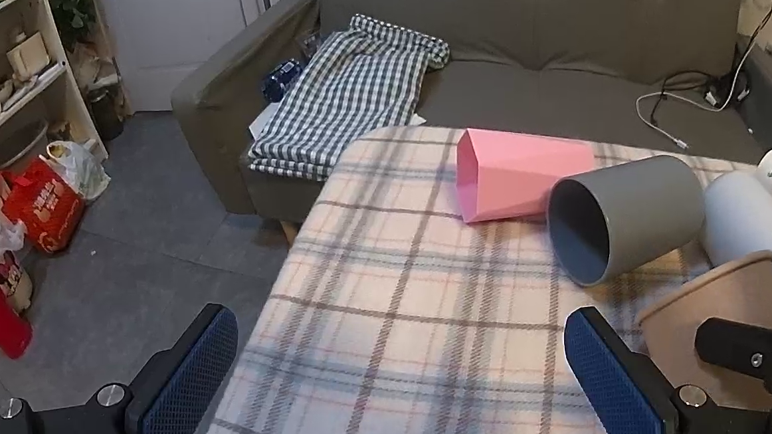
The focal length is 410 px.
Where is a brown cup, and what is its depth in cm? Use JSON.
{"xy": [741, 289], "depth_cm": 13.0}
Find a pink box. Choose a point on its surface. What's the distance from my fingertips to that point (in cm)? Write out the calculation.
Where the fingertips would meet: pixel (398, 301), depth ~ 13.1 cm
Pink box: pixel (505, 172), depth ~ 26.0 cm
Forward = object depth - fingertip depth = 26.0 - 13.1 = 12.9 cm
Right of the fingertips ~ 6.9 cm
Down from the fingertips ~ -4.9 cm
Straight-line distance = sqrt(forward**2 + right**2 + down**2) = sqrt(12.9**2 + 6.9**2 + (-4.9)**2) = 15.4 cm
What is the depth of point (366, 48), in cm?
91.9
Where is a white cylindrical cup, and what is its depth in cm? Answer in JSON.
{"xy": [745, 220], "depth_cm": 20.0}
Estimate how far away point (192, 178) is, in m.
1.241
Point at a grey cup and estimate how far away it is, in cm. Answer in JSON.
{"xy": [612, 220], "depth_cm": 20.5}
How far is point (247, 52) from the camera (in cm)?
82.1
